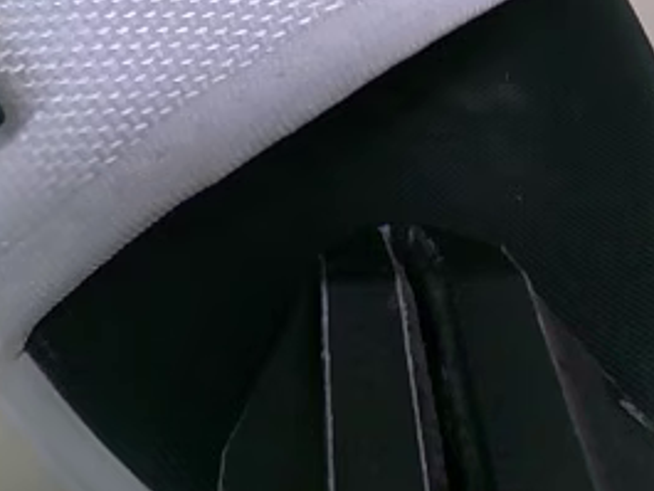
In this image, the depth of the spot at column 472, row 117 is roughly 10.6 centimeters.
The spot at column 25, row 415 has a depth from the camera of 9.4 centimeters.
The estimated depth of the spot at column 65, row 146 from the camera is 8.5 centimeters.
